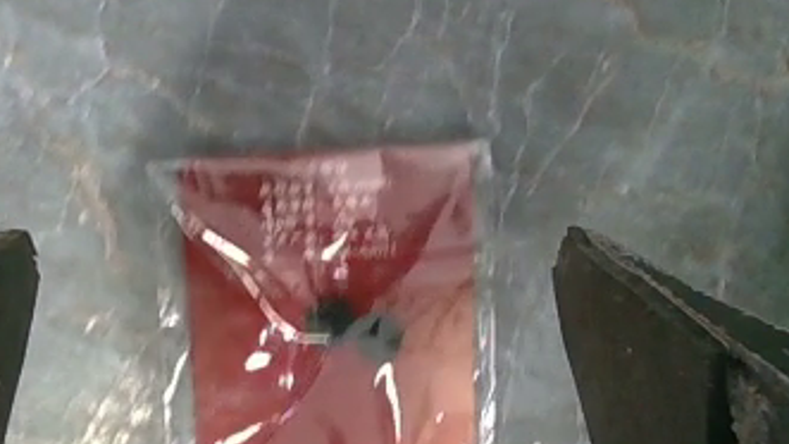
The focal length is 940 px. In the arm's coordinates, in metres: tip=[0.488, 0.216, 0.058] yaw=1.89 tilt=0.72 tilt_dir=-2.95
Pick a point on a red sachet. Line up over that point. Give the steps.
Red sachet: pixel (322, 309)
Going straight down, the gripper lands at: (271, 195)
Offset right in the image: about 0.010 m
Offset up in the image: about -0.024 m
Image right, in the arm's axes = (cos(yaw), sin(yaw)) = (cos(1.89), sin(1.89)) = (-0.314, 0.949)
Image up, in the arm's axes = (-sin(yaw), cos(yaw)) = (-0.949, -0.314)
Move = offset right * image right + offset up * image up = 0.010 * (-0.314, 0.949) + (-0.024) * (-0.949, -0.314) = (0.020, 0.017) m
Goal = tip + move = (0.488, 0.216) + (0.020, 0.017) = (0.508, 0.233) m
Length of the move = sqrt(0.020^2 + 0.017^2) = 0.026 m
Lined up already (within 0.02 m)? 0.026 >= 0.02, so no
